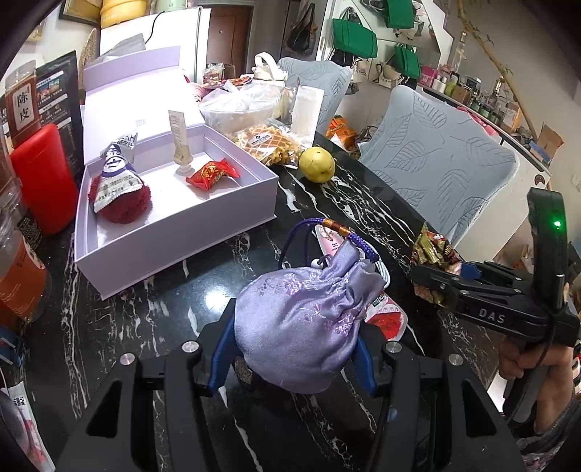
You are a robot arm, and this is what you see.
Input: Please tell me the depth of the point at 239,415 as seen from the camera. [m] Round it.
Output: 0.13 m, roughly.
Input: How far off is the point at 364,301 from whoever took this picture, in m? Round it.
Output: I'd say 0.09 m.
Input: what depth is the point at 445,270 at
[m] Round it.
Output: Approximately 0.17 m.
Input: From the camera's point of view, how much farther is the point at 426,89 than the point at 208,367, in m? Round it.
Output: Estimated 1.04 m.
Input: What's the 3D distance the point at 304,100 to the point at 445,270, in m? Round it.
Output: Estimated: 0.37 m.
